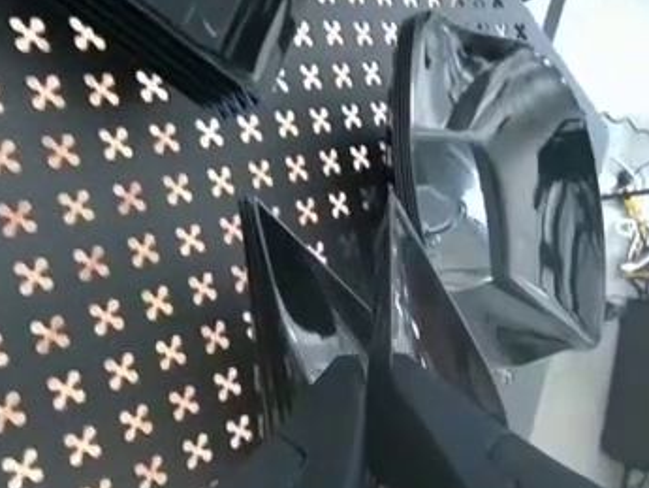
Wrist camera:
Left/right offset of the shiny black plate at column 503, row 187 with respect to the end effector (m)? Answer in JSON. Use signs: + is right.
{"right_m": 0.040}
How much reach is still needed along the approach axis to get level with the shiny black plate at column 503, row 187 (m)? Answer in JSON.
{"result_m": 0.070}
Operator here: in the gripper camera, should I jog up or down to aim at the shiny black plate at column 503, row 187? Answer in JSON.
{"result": "up"}
